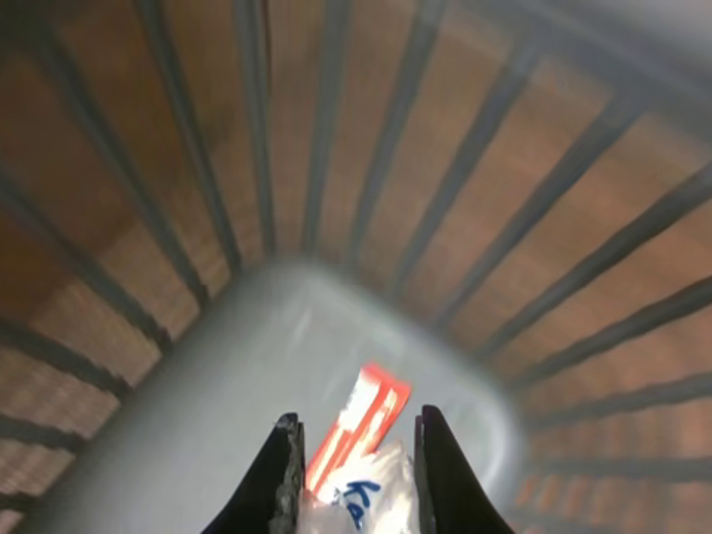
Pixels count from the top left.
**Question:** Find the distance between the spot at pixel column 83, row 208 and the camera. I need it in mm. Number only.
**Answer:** 181

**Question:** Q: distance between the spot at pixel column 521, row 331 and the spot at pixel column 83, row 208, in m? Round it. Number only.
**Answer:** 0.21

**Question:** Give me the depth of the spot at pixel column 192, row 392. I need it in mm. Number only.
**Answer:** 295

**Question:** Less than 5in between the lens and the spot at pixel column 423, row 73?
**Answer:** no

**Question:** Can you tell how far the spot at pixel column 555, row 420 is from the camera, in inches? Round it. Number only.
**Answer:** 11

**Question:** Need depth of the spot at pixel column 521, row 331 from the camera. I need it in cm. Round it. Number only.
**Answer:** 26

